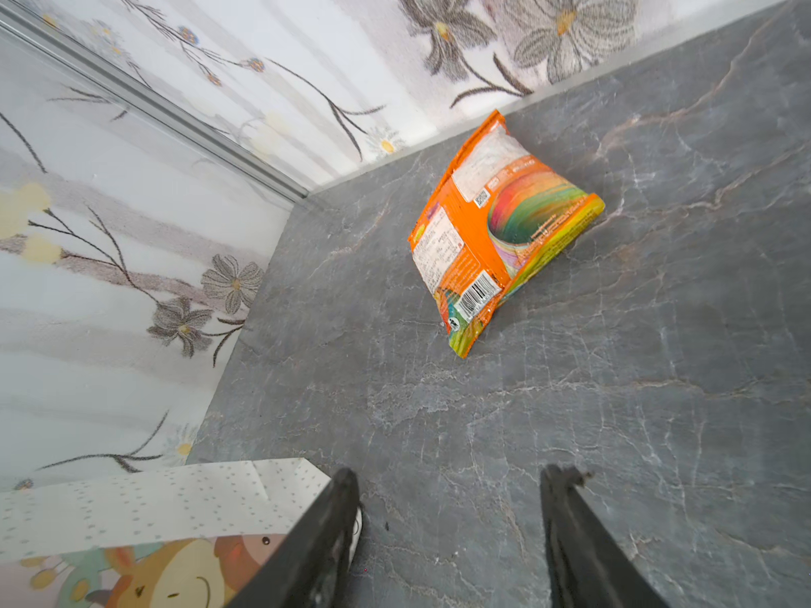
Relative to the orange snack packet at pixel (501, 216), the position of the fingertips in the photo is lower.
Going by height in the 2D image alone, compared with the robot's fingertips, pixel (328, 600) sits lower.
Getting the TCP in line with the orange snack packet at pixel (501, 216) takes 0.041 metres right and 0.025 metres up.
